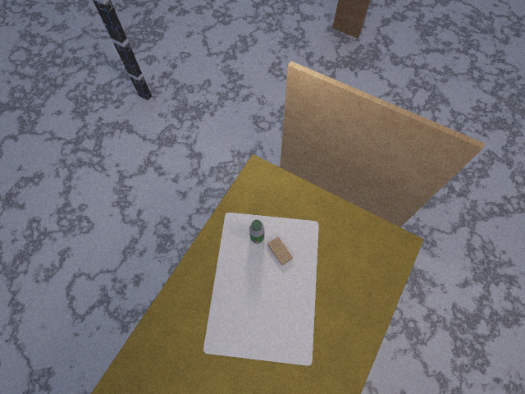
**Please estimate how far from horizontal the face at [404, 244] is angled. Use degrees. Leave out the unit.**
0

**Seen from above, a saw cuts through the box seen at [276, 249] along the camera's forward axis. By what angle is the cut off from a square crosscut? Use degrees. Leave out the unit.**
56

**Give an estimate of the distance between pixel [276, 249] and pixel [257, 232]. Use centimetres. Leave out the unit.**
10

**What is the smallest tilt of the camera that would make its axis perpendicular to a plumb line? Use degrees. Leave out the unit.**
66

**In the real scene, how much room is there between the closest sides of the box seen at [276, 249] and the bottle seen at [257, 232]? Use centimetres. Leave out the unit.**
2

